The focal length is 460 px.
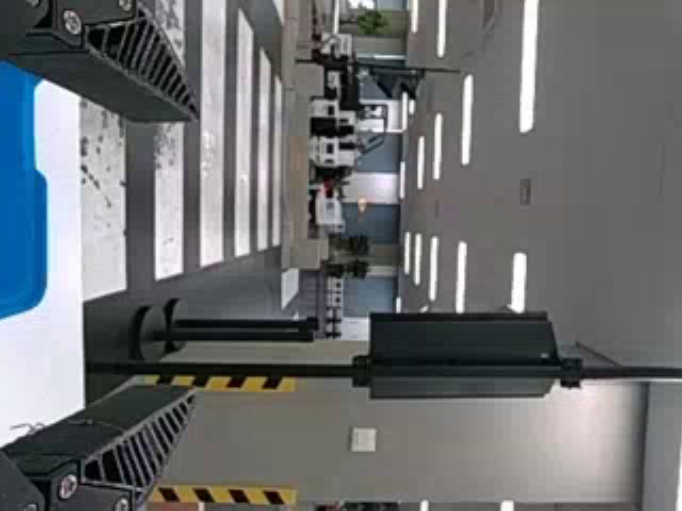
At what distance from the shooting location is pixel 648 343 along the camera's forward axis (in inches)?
94.78

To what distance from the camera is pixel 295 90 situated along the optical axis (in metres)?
6.823

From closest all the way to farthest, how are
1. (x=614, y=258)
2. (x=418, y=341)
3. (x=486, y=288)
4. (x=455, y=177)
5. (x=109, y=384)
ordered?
(x=418, y=341) < (x=109, y=384) < (x=614, y=258) < (x=486, y=288) < (x=455, y=177)

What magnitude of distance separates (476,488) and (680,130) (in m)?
2.147

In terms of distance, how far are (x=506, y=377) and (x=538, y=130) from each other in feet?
10.213

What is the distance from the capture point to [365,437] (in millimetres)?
2469

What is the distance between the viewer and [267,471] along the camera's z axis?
8.180 feet

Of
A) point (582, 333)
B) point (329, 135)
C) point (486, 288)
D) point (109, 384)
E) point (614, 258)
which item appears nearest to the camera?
point (109, 384)

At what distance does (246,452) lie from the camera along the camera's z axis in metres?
2.493

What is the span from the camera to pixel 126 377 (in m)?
2.320

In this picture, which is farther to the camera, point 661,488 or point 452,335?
point 661,488

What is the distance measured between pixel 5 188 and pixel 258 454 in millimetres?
2372

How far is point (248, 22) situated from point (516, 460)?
4.366m

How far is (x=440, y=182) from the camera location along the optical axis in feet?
27.617

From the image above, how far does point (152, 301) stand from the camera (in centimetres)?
259.9

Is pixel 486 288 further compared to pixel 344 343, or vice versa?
pixel 486 288

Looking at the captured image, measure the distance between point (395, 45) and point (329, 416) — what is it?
10.093 meters

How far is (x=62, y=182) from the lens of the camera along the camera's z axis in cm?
57.1

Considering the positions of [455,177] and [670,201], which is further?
[455,177]

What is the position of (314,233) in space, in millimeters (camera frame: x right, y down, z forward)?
(-541, -469, 9705)

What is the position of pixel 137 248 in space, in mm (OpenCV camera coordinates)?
(-1034, -38, 2408)

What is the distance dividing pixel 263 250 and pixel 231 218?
1500 millimetres

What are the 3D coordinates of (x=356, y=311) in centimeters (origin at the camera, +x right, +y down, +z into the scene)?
(43.2, 147.1, 1203.7)
